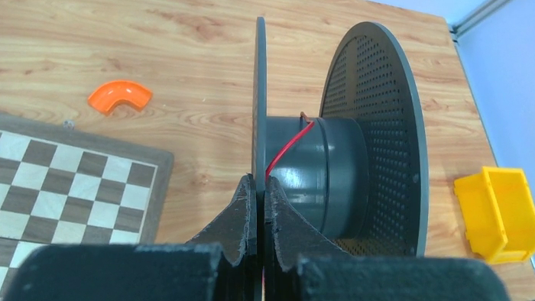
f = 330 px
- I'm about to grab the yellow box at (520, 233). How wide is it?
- Around 13.8 centimeters, I'd say.
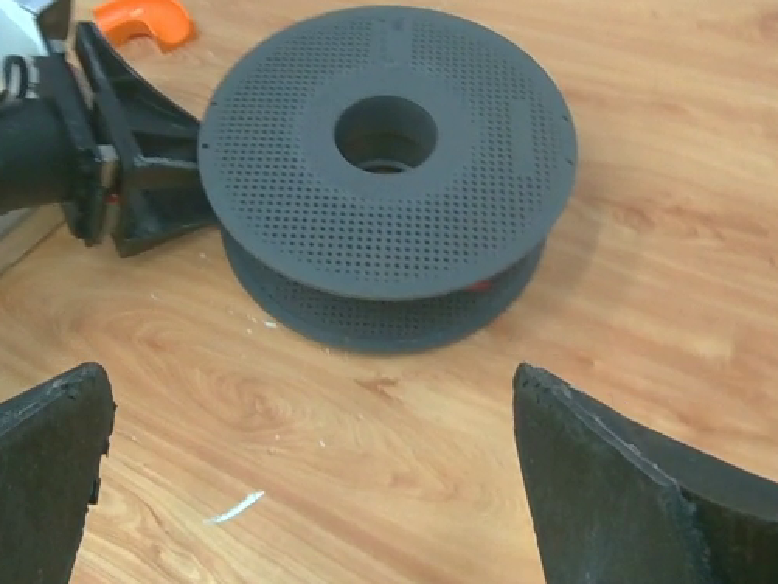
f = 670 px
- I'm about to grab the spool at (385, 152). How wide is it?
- Around 18.4 centimeters, I'd say.
